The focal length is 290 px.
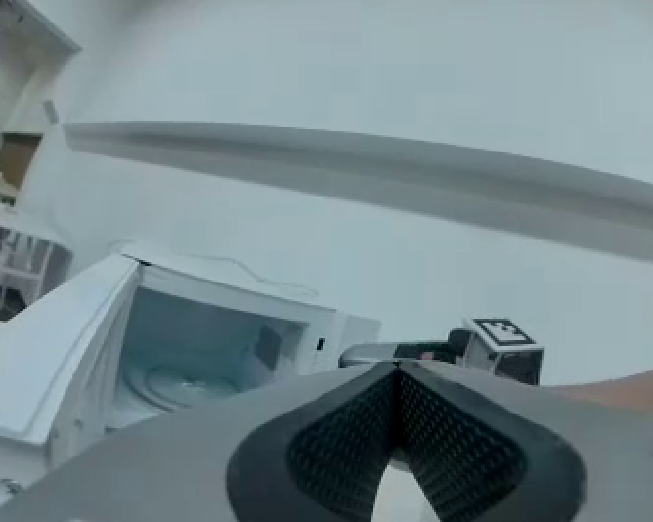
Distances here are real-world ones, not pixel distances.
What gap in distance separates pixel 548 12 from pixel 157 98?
5.756ft

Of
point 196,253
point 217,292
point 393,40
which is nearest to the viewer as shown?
point 217,292

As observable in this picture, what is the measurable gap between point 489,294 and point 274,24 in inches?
54.34

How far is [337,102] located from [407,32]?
37.1cm

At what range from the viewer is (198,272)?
16.65 inches

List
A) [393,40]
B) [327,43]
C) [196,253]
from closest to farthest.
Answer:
[393,40]
[327,43]
[196,253]

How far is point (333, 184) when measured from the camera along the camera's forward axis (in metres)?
0.968

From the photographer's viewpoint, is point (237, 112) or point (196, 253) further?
point (196, 253)

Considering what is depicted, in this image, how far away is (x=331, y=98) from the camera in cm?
84.6

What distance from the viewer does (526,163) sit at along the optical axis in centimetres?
61.0

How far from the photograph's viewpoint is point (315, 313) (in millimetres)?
526

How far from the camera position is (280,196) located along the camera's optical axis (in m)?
1.049

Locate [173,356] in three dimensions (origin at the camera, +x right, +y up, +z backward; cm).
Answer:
(-32.5, -20.4, -61.0)

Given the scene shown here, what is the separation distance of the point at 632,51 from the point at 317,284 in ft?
4.232

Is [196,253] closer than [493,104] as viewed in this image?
No

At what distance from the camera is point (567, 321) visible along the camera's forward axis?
23.93 inches

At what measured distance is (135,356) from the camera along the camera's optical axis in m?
0.551

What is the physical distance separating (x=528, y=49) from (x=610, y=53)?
0.285m

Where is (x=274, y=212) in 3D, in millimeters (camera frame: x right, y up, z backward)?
(-185, 169, -1046)

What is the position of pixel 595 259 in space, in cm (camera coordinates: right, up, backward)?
(71.7, -1.9, -59.3)

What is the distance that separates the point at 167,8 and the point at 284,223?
2188 mm

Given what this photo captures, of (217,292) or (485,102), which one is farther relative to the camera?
(485,102)

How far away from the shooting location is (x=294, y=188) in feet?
3.380
